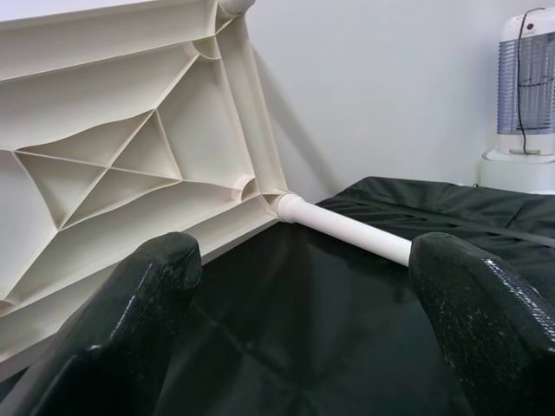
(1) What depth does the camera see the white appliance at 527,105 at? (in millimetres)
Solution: 1139 mm
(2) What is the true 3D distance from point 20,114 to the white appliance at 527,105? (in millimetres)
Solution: 1338 mm
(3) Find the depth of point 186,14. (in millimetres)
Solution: 435 mm
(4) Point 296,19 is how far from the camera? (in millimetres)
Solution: 607 mm
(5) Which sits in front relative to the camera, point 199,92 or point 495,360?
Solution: point 495,360
